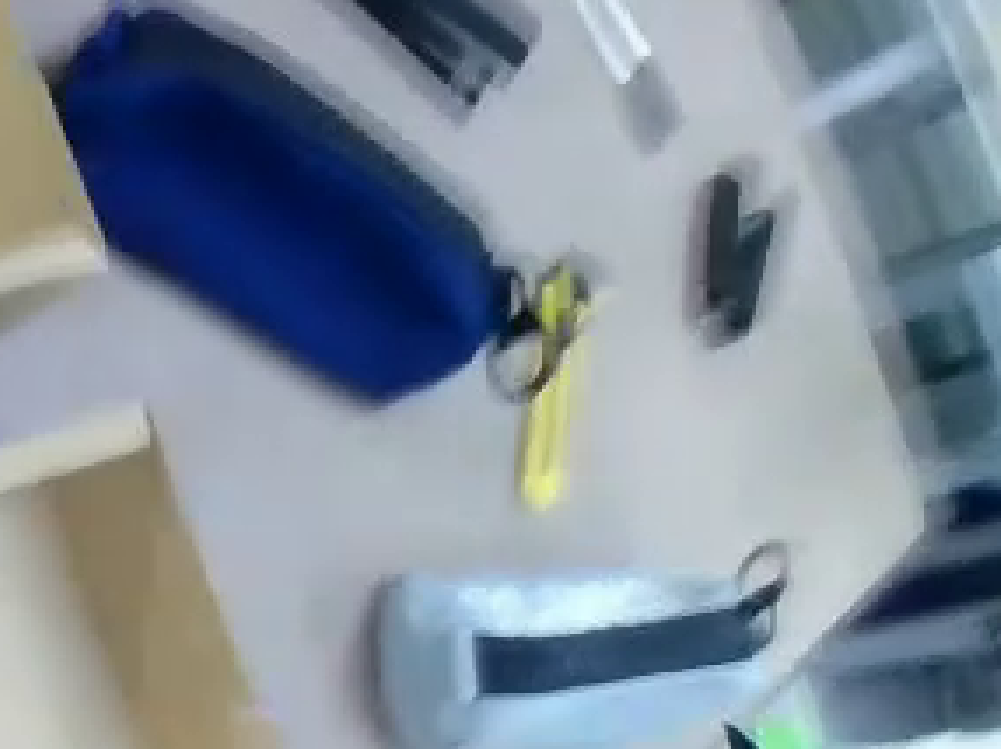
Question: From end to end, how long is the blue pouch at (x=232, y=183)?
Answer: 209 mm

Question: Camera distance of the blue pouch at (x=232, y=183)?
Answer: 509 mm

